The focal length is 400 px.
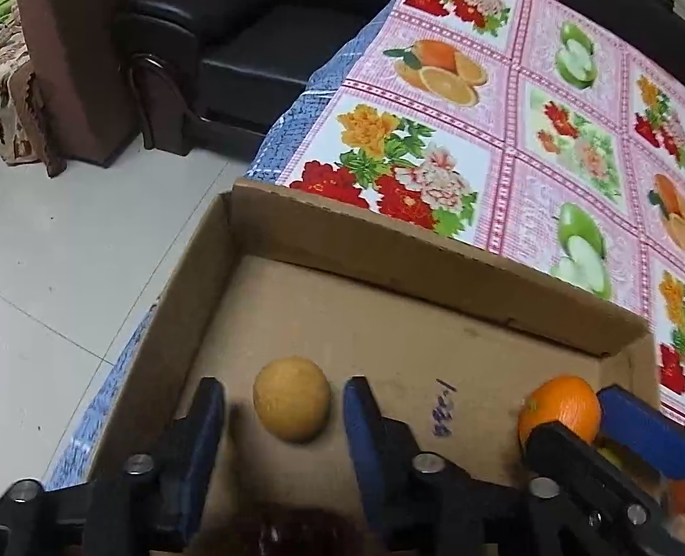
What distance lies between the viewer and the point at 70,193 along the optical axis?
103.1 cm

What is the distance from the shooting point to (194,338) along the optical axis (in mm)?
128

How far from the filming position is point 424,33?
269mm

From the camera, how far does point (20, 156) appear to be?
1.029 metres

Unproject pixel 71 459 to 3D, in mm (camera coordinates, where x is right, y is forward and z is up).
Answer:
(-100, 112, -69)

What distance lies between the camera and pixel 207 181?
3.661 ft

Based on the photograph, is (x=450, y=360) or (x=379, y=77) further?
(x=379, y=77)

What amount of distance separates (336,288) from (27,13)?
1085 mm

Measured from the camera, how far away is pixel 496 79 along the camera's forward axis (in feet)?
0.855

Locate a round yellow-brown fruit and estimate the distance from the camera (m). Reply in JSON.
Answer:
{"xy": [291, 406], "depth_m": 0.114}

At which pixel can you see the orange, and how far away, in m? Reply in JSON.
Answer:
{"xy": [560, 408], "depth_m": 0.123}

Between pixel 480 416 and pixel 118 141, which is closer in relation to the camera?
pixel 480 416

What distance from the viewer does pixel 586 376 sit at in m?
0.160

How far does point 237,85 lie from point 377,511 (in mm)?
979

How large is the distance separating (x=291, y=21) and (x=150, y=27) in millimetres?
398

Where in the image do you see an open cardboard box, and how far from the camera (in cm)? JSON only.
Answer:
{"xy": [431, 263], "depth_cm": 14.1}

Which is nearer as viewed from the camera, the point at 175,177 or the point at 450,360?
the point at 450,360

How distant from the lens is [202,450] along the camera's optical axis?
83 millimetres

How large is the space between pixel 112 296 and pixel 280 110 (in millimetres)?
639

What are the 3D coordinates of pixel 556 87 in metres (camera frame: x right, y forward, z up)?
(0.185, 0.270, 0.157)
